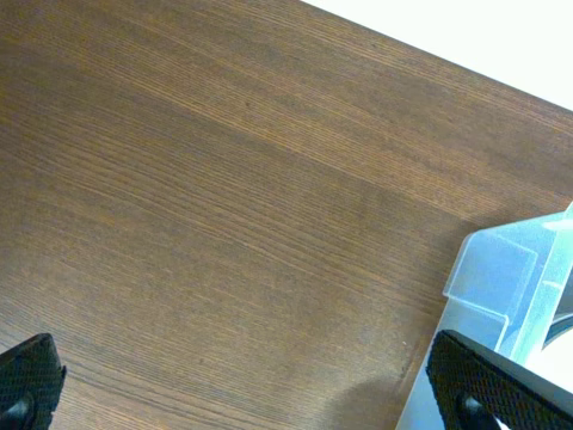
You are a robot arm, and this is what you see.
So how far away from us is the spot at (109, 214) in this picture in centimeters? Roughly is fine. Leave out the unit. 35
Tell me if the spot at (376, 98) is farther away than the spot at (103, 289). True or false? True
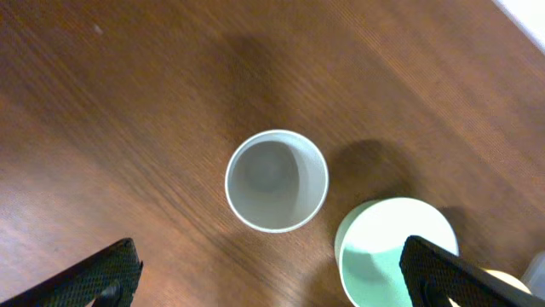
So how far away from us is the spot at (99, 284) in this picture in centimeters? Roughly is fine. Leave out the unit. 7
